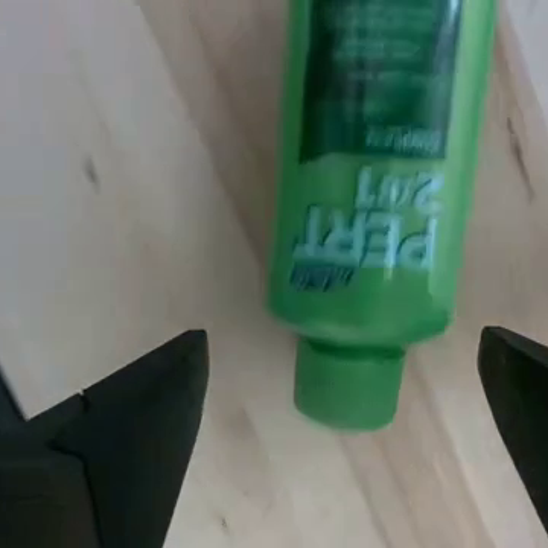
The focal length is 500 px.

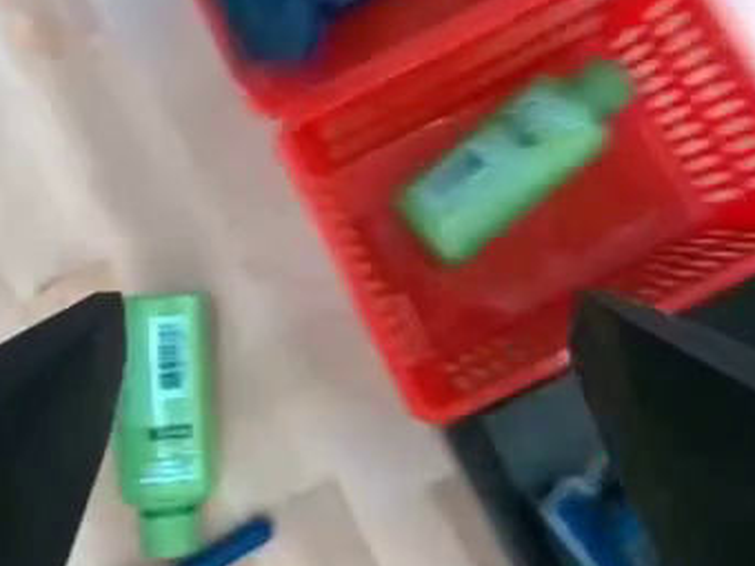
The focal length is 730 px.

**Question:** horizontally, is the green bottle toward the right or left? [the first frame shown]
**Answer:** right

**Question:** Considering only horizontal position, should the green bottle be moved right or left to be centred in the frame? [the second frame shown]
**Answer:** left

